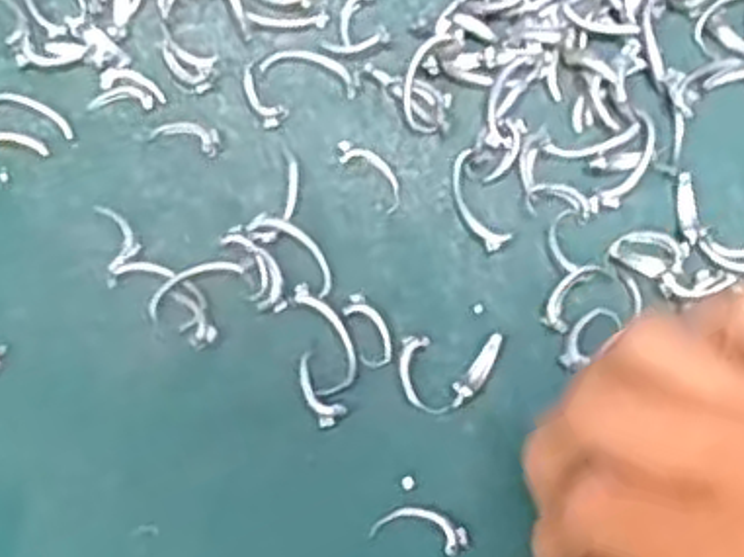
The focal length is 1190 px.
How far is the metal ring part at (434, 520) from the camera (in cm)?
31.1
